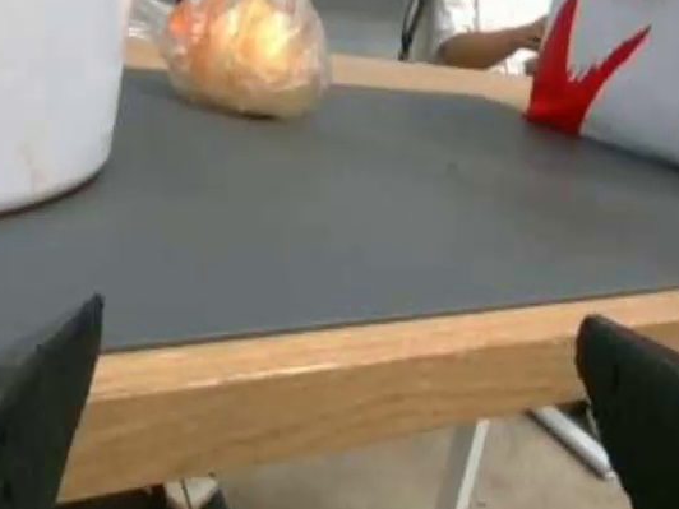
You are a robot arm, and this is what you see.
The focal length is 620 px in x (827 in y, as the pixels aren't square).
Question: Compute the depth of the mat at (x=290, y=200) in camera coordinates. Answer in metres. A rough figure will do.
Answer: That's 0.29 m.

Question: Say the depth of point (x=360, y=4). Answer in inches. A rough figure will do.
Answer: Looks like 131 in.

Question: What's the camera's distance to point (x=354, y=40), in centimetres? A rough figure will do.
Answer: I'd say 336 cm.

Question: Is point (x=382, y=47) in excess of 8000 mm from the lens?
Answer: No

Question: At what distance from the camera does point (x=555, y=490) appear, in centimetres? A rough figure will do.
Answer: Roughly 161 cm from the viewpoint.

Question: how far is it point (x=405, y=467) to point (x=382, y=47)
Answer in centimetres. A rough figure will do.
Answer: Somewhere around 225 cm.

